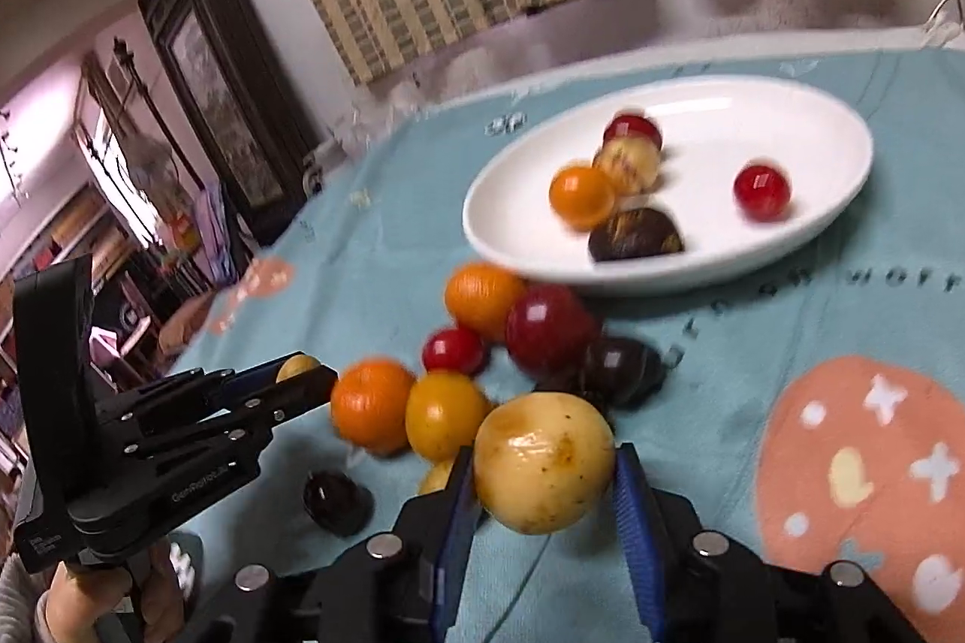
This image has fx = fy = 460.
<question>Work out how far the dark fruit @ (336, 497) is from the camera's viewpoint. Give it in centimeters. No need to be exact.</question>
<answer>The dark fruit @ (336, 497) is at a depth of 18 centimeters.</answer>
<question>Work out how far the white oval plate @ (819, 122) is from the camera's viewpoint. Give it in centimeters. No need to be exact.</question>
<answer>The white oval plate @ (819, 122) is at a depth of 24 centimeters.</answer>
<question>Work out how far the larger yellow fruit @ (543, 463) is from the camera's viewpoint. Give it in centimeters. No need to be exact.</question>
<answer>The larger yellow fruit @ (543, 463) is at a depth of 10 centimeters.</answer>
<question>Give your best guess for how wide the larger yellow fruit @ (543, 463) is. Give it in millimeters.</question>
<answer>The true width of the larger yellow fruit @ (543, 463) is 35 millimeters.</answer>
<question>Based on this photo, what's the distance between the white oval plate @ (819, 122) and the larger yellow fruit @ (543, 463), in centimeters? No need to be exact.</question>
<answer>A straight line from the white oval plate @ (819, 122) to the larger yellow fruit @ (543, 463) would be 28 centimeters long.</answer>
